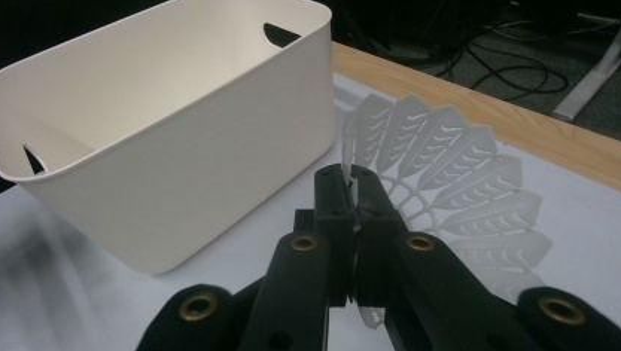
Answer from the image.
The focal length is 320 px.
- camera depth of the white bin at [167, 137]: 204 mm
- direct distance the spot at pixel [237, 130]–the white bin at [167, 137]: 53 mm
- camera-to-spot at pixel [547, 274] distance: 251 mm
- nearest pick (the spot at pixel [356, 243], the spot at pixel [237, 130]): the spot at pixel [356, 243]
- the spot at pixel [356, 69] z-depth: 512 mm
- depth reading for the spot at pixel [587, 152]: 349 mm
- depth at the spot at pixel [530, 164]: 322 mm
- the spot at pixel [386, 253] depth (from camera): 77 mm
